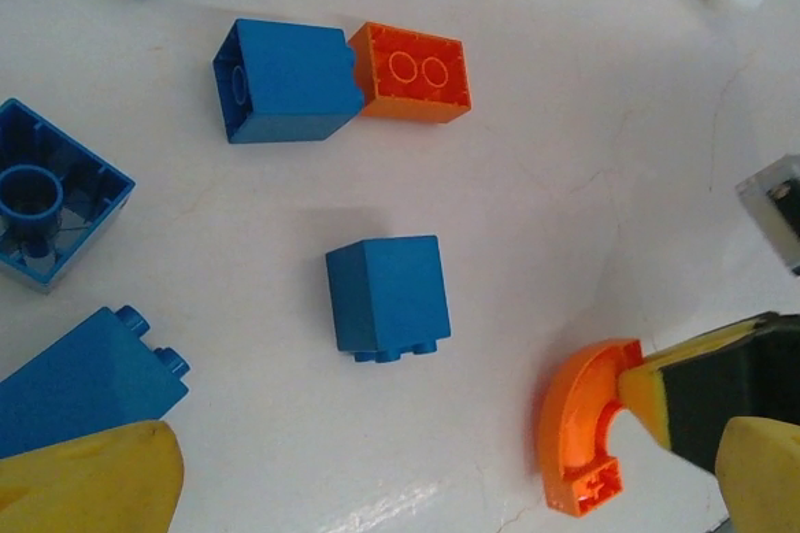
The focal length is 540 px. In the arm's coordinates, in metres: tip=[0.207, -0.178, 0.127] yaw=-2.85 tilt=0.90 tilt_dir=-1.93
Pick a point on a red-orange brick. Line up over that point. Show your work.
Red-orange brick: pixel (411, 70)
Where the gripper would land: (247, 411)
Offset right in the image ≈ 0.051 m
Offset up in the image ≈ 0.133 m
Image right, in the arm's axes = (cos(yaw), sin(yaw)) = (cos(-2.85), sin(-2.85)) = (-0.958, -0.287)
Image up, in the arm's axes = (-sin(yaw), cos(yaw)) = (0.287, -0.958)
Move = offset right * image right + offset up * image up = 0.051 * (-0.958, -0.287) + 0.133 * (0.287, -0.958) = (-0.011, -0.142) m
New position = tip + move = (0.207, -0.178) + (-0.011, -0.142) = (0.196, -0.320) m
Distance to move = sqrt((-0.011)^2 + (-0.142)^2) = 0.142 m
Lined up before moving (within 0.02 m)? 0.142 >= 0.02, so no
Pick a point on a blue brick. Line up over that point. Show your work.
Blue brick: pixel (282, 81)
Where the gripper would land: (247, 411)
Offset right in the image ≈ -0.005 m, after correcting for the viewing angle (in raw pixels, the point is right of the landing spot)
Offset up in the image ≈ 0.105 m
Image right, in the arm's axes = (cos(yaw), sin(yaw)) = (cos(-2.85), sin(-2.85)) = (-0.958, -0.287)
Image up, in the arm's axes = (-sin(yaw), cos(yaw)) = (0.287, -0.958)
Move = offset right * image right + offset up * image up = -0.005 * (-0.958, -0.287) + 0.105 * (0.287, -0.958) = (0.035, -0.099) m
New position = tip + move = (0.207, -0.178) + (0.035, -0.099) = (0.242, -0.277) m
Distance to move = sqrt(0.035^2 + (-0.099)^2) = 0.105 m
Lined up before moving (within 0.02 m)? 0.105 >= 0.02, so no
